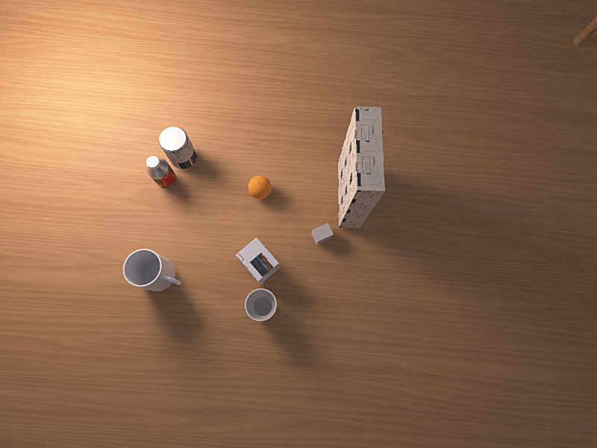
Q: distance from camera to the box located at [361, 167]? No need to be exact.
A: 30 in.
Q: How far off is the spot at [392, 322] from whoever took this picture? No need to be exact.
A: 38 in.
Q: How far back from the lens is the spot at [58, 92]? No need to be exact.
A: 44 in.
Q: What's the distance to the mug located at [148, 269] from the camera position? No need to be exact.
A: 38 in.
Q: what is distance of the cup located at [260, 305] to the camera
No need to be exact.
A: 38 in.
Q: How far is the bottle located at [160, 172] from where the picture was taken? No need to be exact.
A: 38 in.
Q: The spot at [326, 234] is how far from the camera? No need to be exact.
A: 38 in.
